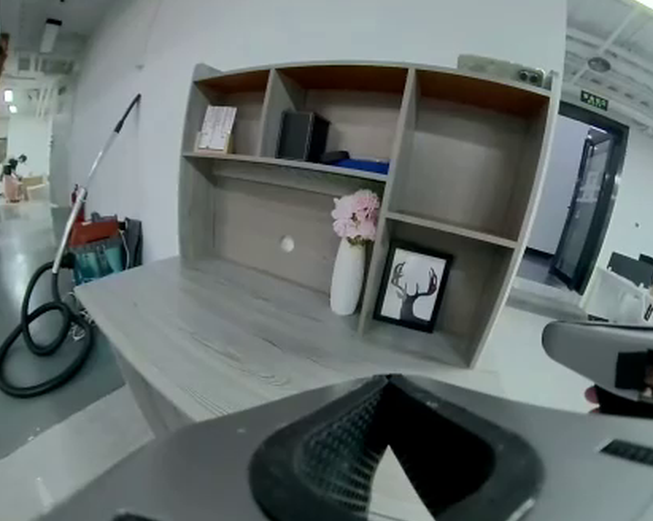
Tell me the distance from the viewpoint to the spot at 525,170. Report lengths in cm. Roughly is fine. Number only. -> 34
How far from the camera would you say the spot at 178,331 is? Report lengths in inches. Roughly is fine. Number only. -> 18
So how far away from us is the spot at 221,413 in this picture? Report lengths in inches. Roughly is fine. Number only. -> 12
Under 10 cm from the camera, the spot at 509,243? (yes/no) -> No.
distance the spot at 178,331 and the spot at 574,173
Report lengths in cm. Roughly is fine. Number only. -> 483
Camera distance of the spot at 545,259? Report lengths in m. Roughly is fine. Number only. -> 2.96
